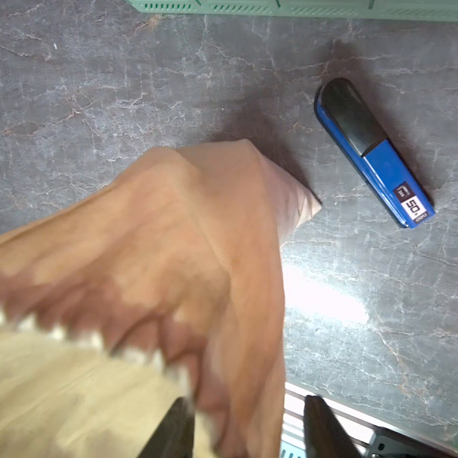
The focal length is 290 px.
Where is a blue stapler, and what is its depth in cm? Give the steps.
Position in the image: (373, 151)
Opposite edges: (323, 84), (419, 224)
Apparent size = √((419 - 323)² + (224 - 84)²) = 170 px
Physical size ≈ 14.6 cm
Depth = focal length × physical size / apparent size = 290 × 14.6 / 170 = 24.9 cm
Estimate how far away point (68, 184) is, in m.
0.411
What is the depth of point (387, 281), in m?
0.322
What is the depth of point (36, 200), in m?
0.434
